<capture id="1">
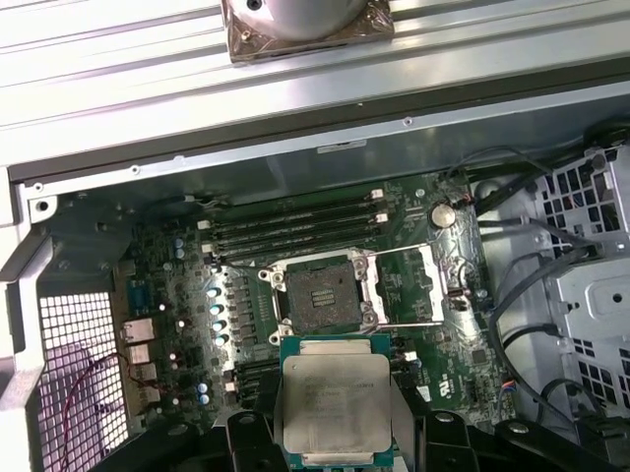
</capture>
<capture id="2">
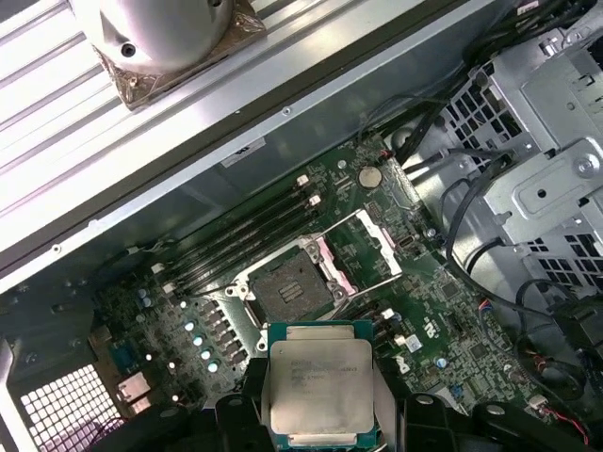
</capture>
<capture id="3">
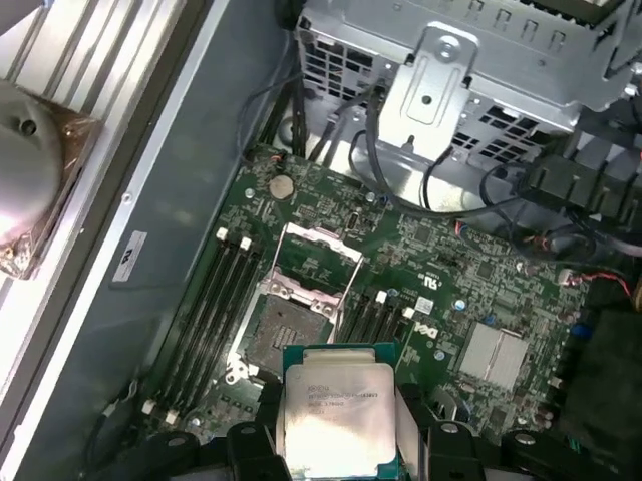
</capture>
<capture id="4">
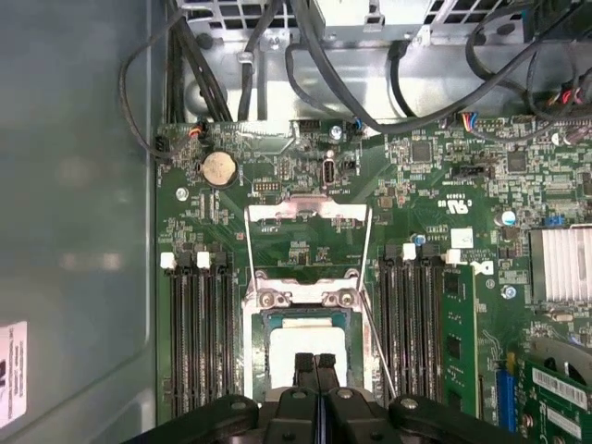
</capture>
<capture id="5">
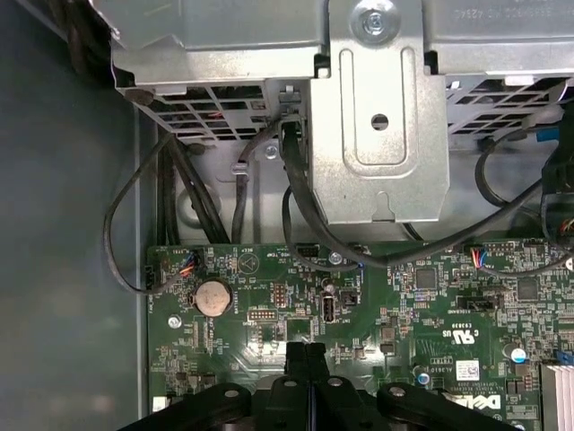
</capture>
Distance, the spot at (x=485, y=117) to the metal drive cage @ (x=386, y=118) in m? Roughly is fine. About 0.09 m
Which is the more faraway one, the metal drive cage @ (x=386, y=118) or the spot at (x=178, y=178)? The spot at (x=178, y=178)
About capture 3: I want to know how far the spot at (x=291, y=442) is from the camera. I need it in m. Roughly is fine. About 0.15 m
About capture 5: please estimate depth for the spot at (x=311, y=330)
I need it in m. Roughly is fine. About 0.20 m
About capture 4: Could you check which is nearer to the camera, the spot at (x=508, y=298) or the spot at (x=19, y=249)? The spot at (x=19, y=249)
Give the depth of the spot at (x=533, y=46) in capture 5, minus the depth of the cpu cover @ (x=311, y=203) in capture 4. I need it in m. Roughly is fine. -0.09 m
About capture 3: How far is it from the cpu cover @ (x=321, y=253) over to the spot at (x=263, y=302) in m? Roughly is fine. About 0.06 m
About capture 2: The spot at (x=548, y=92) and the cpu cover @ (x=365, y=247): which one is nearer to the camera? The spot at (x=548, y=92)
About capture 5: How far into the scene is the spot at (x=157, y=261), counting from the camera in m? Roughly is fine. About 0.21 m
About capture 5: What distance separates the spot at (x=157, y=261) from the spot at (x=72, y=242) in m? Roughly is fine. About 0.07 m
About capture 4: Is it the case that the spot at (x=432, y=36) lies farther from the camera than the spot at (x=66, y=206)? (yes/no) Yes
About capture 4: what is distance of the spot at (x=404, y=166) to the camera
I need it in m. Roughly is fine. About 0.22 m
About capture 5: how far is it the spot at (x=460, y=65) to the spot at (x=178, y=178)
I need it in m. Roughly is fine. About 0.17 m
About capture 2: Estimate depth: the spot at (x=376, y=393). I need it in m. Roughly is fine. About 0.15 m
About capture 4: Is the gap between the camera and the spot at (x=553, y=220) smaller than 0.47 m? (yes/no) Yes
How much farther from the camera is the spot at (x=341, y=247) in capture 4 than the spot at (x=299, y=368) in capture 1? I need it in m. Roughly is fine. 0.06 m
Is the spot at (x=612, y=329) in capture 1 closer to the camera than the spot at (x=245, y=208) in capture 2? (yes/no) Yes
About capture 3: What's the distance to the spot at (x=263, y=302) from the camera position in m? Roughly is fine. About 0.32 m
